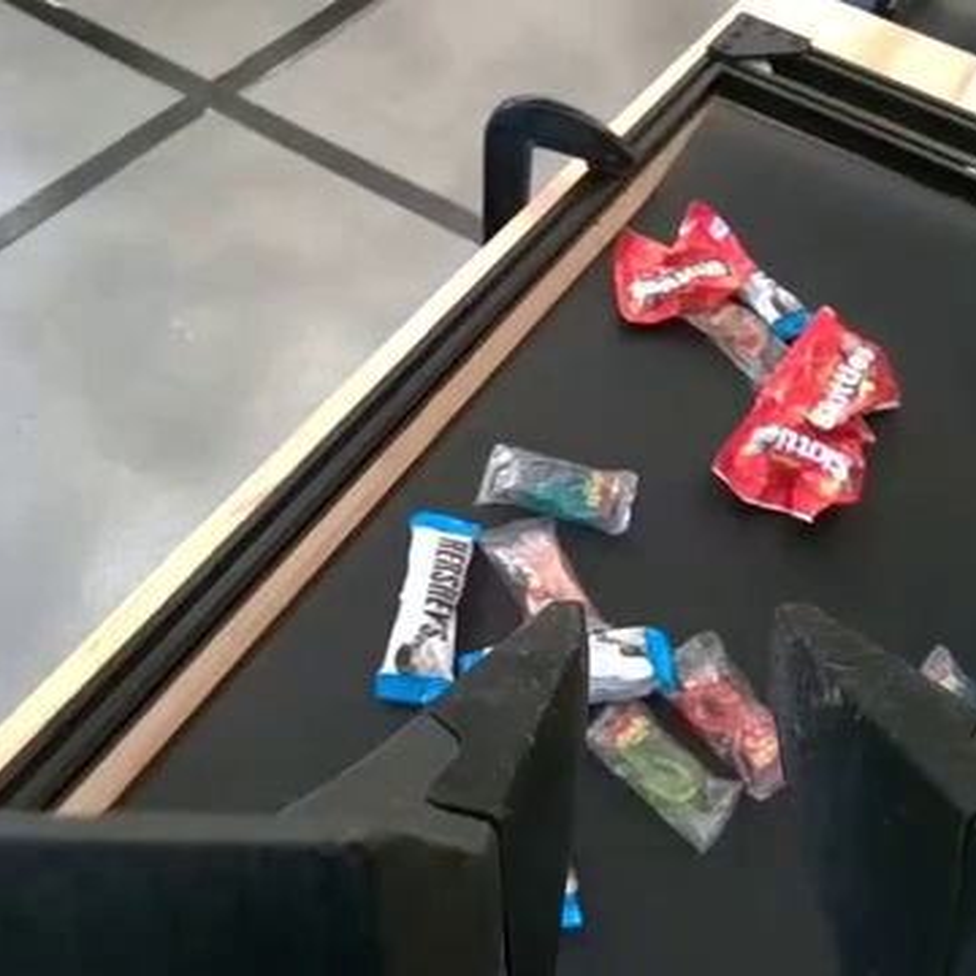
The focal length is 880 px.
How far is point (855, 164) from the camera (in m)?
0.607
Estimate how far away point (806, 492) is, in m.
0.445
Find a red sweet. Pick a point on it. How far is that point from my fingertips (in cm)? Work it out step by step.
Where the fingertips would meet: at (688, 649), depth ≈ 11.0 cm
Red sweet: at (833, 380), depth ≈ 48.3 cm
Ahead = object depth − fingertip depth = 48.3 − 11.0 = 37.3 cm
Right of the fingertips ≈ 11.4 cm
Down from the fingertips ≈ -8.2 cm
Distance = √(ahead² + right² + down²) = √(37.3² + 11.4² + (-8.2)²) = 39.9 cm
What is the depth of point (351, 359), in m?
1.589
